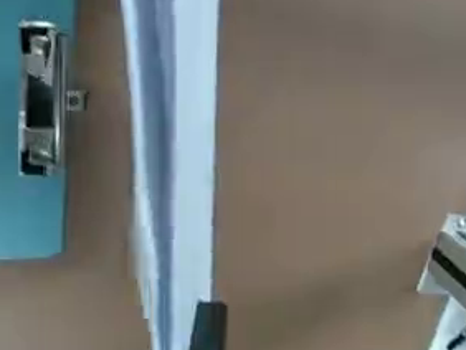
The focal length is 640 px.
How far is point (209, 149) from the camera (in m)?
0.166
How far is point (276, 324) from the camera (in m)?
0.515
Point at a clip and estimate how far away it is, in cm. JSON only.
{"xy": [38, 99], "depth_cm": 39.7}
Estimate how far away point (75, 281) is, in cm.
45.0
